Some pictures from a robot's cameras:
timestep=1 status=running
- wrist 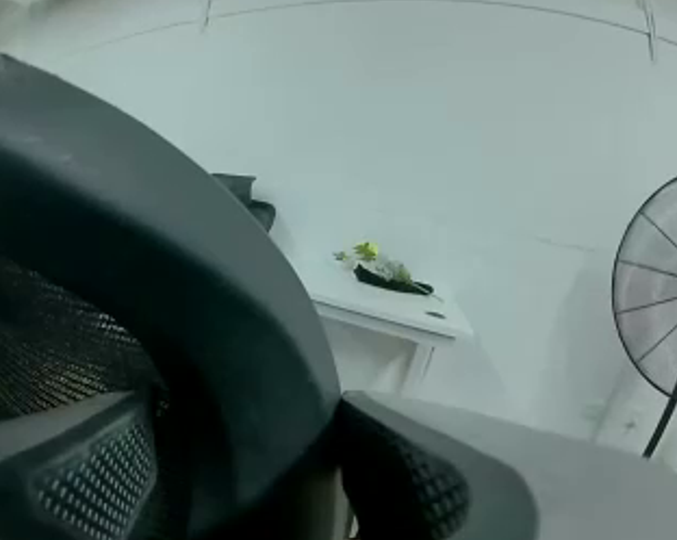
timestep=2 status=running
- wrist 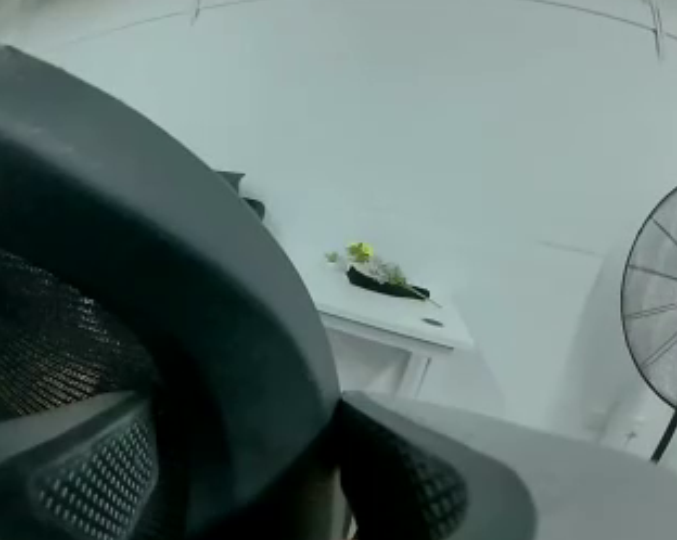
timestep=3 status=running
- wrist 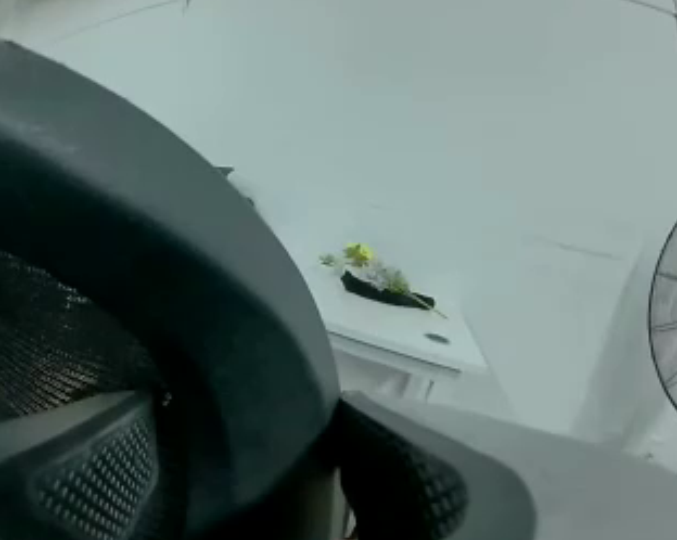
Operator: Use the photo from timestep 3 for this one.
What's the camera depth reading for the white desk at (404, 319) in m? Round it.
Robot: 1.2 m or so.
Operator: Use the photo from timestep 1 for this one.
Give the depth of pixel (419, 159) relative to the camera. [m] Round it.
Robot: Somewhere near 1.7 m.
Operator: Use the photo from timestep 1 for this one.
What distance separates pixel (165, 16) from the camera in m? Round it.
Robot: Around 1.9 m.
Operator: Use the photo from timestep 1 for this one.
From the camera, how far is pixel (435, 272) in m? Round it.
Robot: Approximately 1.8 m.
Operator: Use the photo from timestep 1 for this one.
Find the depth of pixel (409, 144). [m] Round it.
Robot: 1.7 m.
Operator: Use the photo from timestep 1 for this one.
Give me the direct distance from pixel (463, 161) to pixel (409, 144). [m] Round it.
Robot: That's roughly 0.3 m.
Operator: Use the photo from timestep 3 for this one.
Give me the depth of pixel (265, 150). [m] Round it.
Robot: 1.6 m, roughly.
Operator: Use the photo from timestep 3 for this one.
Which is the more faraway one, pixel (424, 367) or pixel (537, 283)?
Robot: The more distant is pixel (537, 283).
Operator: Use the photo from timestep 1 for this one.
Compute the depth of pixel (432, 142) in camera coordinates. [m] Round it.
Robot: The depth is 1.7 m.
